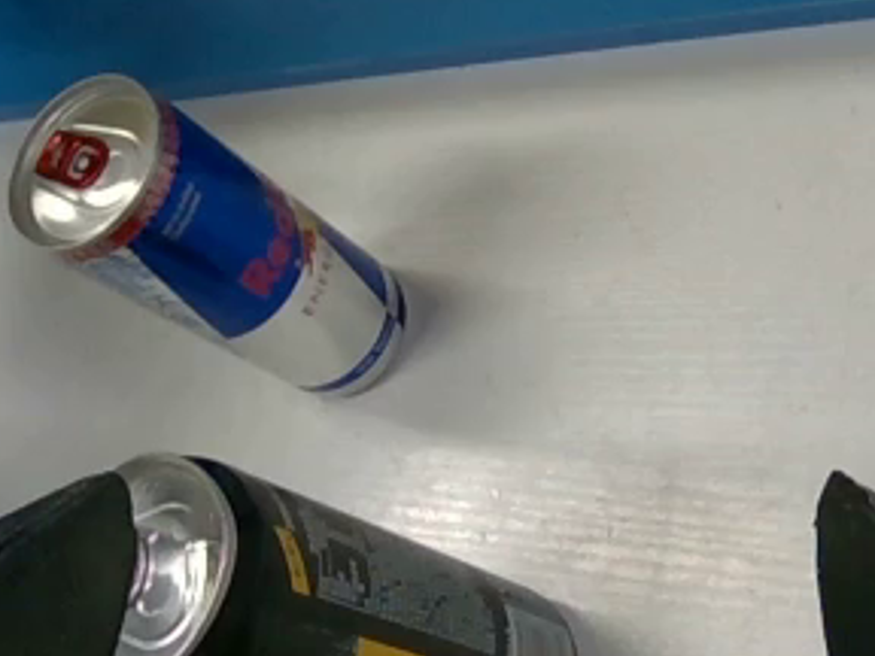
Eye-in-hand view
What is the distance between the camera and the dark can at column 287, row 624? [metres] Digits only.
0.244

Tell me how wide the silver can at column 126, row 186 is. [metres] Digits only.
0.048

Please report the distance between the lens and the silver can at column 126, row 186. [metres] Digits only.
0.306

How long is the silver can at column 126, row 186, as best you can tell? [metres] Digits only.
0.136

